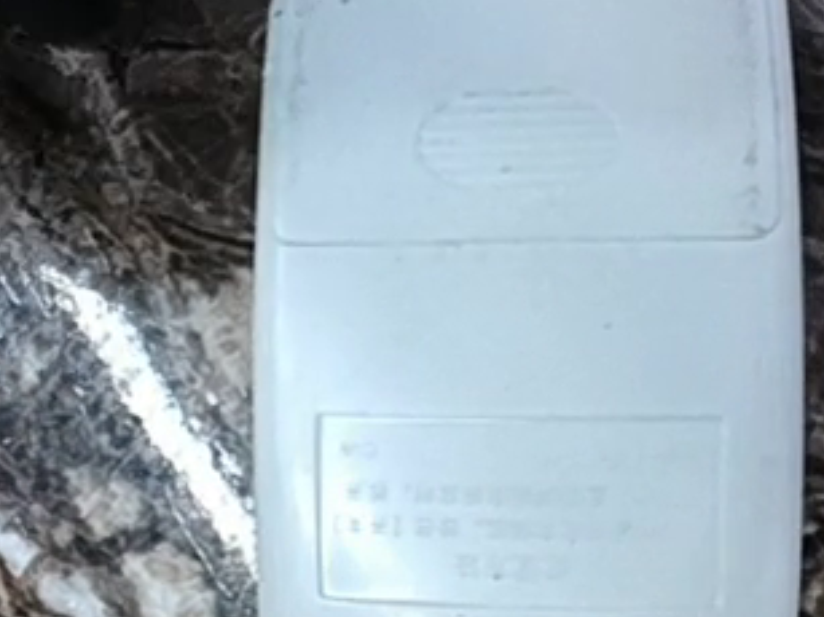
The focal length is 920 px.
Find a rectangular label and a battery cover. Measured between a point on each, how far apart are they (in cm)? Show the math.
Rectangular label: pixel (524, 505), depth ≈ 8.1 cm
Battery cover: pixel (527, 81), depth ≈ 8.6 cm
Difference in the image plane ≈ 3.9 cm
Depth difference = 8.6 - 8.1 = 0.5 cm
Total distance = √(difference in the image plane² + depth difference²) = √(3.9² + 0.5²) = 3.9 cm
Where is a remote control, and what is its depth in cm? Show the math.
Pixel: (527, 433)
Edges: (259, 411), (801, 411)
Span in pixels = 801 - 259 = 542 px
Real span ≈ 5.1 cm
Distance = focal length × real span / span in pixels = 920 × 5.1 / 542 = 8.7 cm
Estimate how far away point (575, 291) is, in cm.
8.3
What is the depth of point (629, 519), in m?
0.081
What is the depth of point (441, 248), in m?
0.085
